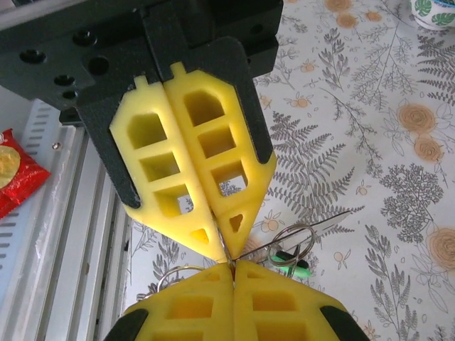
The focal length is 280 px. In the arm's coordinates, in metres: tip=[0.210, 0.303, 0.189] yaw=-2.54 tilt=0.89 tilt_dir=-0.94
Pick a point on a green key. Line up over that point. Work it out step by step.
Green key: at (293, 258)
Where the gripper would land: (240, 294)
Gap right in the picture ~ 0.050 m
Gap up in the picture ~ 0.029 m
Picture right, in the arm's axes = (cos(yaw), sin(yaw)) = (cos(-2.54), sin(-2.54)) = (-0.824, -0.566)
Picture up, in the arm's axes = (-sin(yaw), cos(yaw)) = (0.566, -0.824)
Move = gap right * picture right + gap up * picture up = 0.050 * (-0.824, -0.566) + 0.029 * (0.566, -0.824) = (-0.025, -0.052) m
New position = tip + move = (0.210, 0.303) + (-0.025, -0.052) = (0.185, 0.251) m
Length of the move = sqrt((-0.025)**2 + (-0.052)**2) = 0.058 m
Lined up to begin with (within 0.02 m)? 0.058 >= 0.02, so no
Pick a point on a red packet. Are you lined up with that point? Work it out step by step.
Red packet: at (15, 171)
Where the gripper would land: (240, 294)
Gap right in the picture ~ -0.241 m
Gap up in the picture ~ 0.124 m
Picture right, in the arm's axes = (cos(yaw), sin(yaw)) = (cos(-2.54), sin(-2.54)) = (-0.824, -0.566)
Picture up, in the arm's axes = (-sin(yaw), cos(yaw)) = (0.566, -0.824)
Move = gap right * picture right + gap up * picture up = -0.241 * (-0.824, -0.566) + 0.124 * (0.566, -0.824) = (0.269, 0.034) m
New position = tip + move = (0.210, 0.303) + (0.269, 0.034) = (0.479, 0.337) m
Length of the move = sqrt(0.269**2 + 0.034**2) = 0.271 m
Lined up (within 0.02 m)? 0.271 >= 0.02, so no
